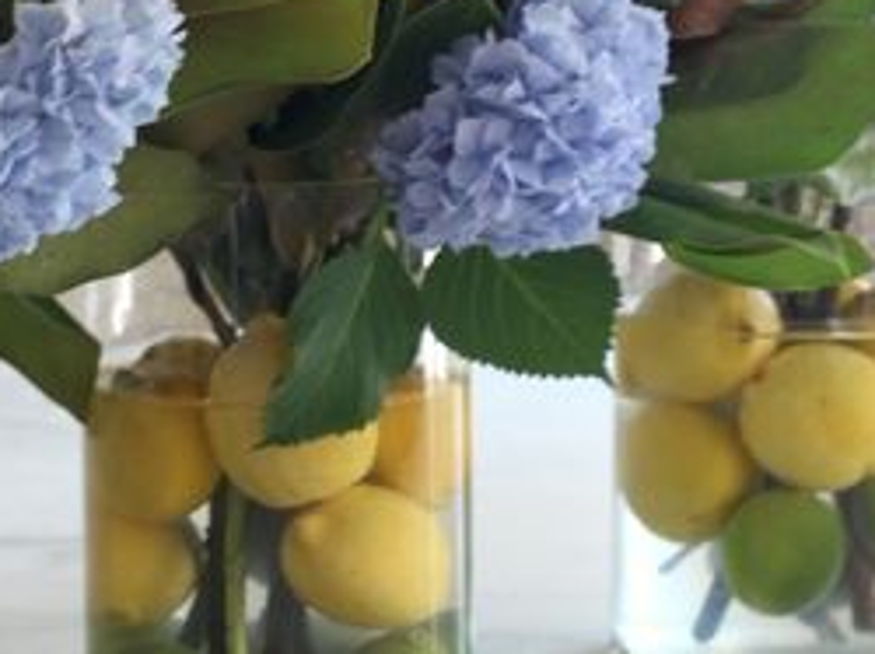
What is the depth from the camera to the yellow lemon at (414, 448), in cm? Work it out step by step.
Edges: (422, 374), (422, 504)
Actual size parallel to the image plane ≈ 4.1 cm
Apparent size = 504 - 374 = 130 px
Focal length ≈ 6130 px
Distance from the camera = focal length × actual size / apparent size = 6130 × 4.1 / 130 = 193.3 cm
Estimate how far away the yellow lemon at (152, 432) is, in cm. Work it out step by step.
Edges: (160, 342), (159, 525)
Actual size parallel to the image plane ≈ 5.7 cm
Apparent size = √((160 - 159)² + (525 - 342)²) = 183 px
Distance from the camera = focal length × actual size / apparent size = 6130 × 5.7 / 183 = 190.9 cm
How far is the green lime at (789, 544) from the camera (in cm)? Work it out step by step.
Edges: (780, 487), (780, 616)
Actual size parallel to the image plane ≈ 4.4 cm
Apparent size = 616 - 487 = 129 px
Distance from the camera = focal length × actual size / apparent size = 6130 × 4.4 / 129 = 209.1 cm
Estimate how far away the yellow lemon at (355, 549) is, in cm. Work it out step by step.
Edges: (280, 559), (451, 559)
Actual size parallel to the image plane ≈ 5.3 cm
Apparent size = 451 - 280 = 171 px
Distance from the camera = focal length × actual size / apparent size = 6130 × 5.3 / 171 = 190.0 cm
